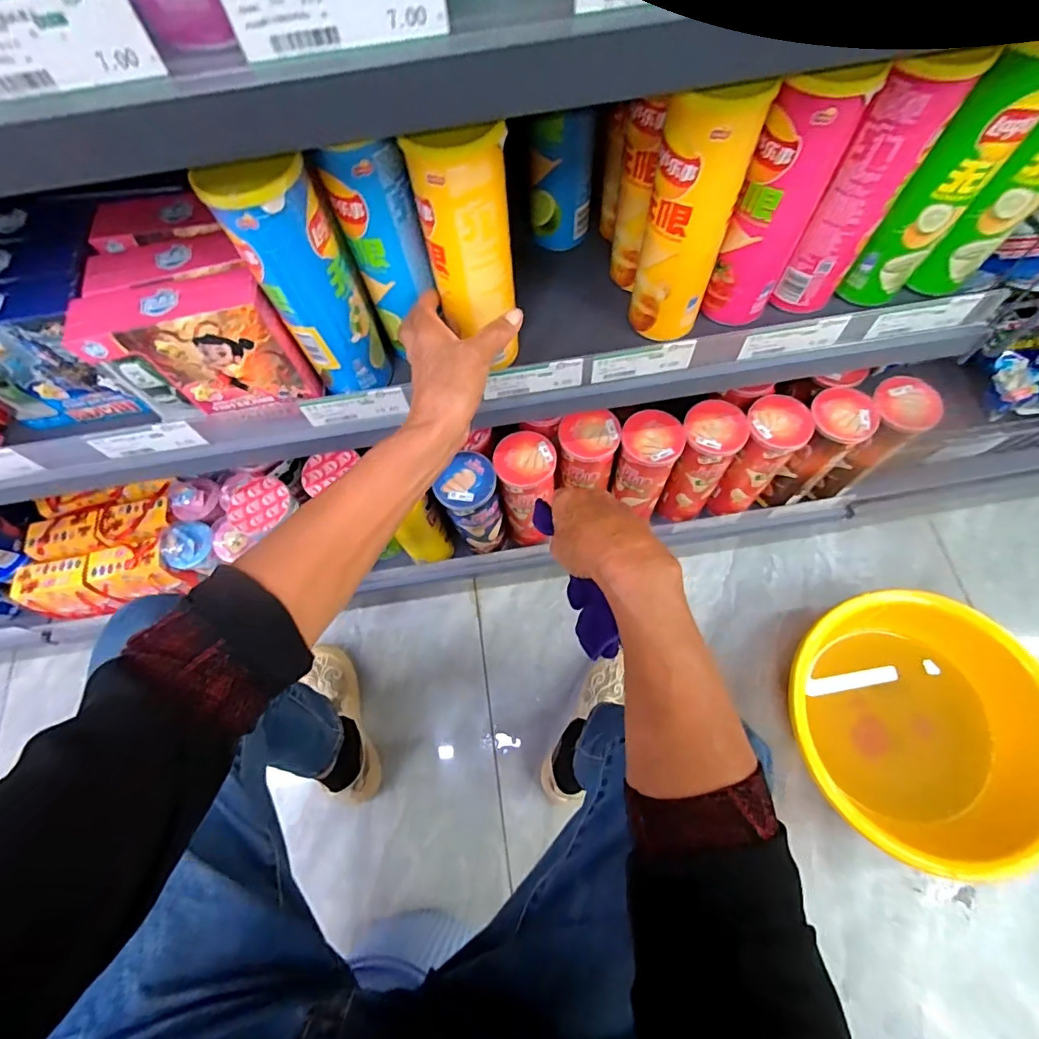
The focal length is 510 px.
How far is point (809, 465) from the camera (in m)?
0.61
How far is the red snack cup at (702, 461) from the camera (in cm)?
65.2
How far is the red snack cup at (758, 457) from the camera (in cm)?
65.0
